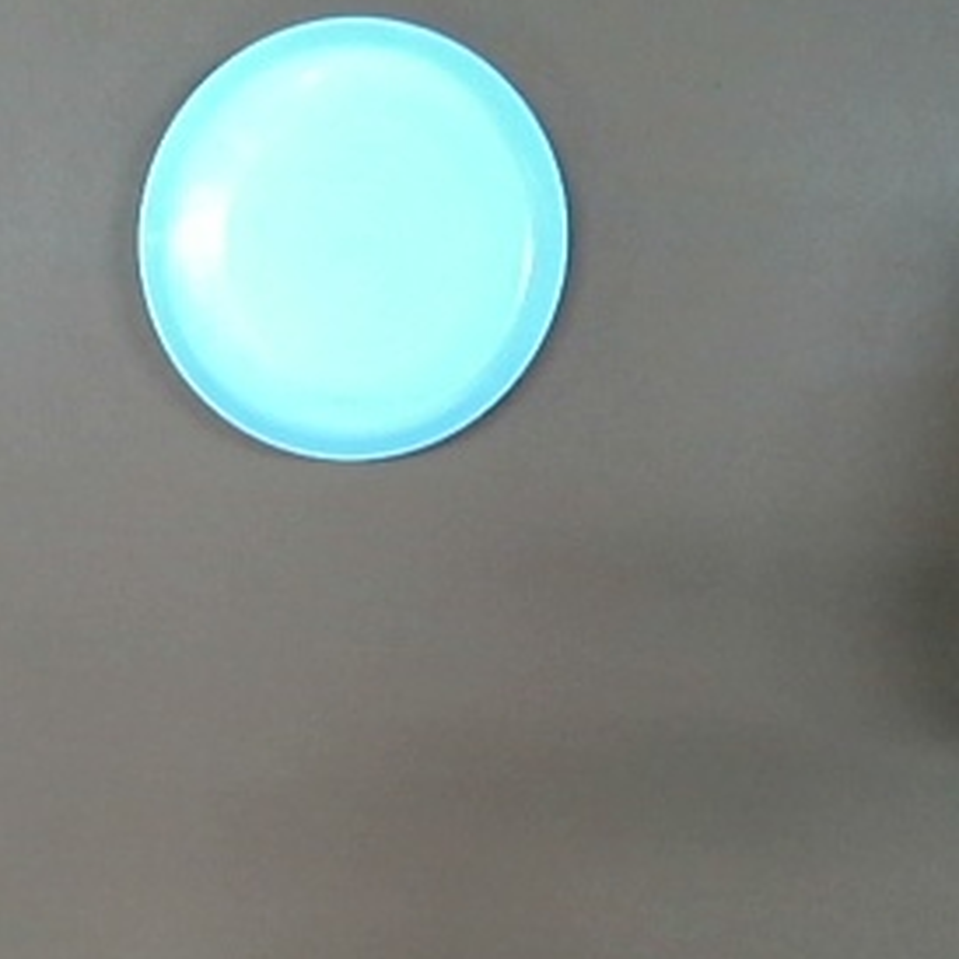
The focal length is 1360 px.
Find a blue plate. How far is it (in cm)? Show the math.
Location: (355, 239)
Edge pixels: (353, 19), (353, 460)
Span in pixels = 460 - 19 = 441 px
Actual span ~ 18.5 cm
Depth = focal length * actual span / span in pixels = 1360 * 18.5 / 441 = 57.1 cm
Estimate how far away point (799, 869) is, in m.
0.66
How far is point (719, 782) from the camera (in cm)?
65.1
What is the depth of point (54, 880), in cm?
67.2
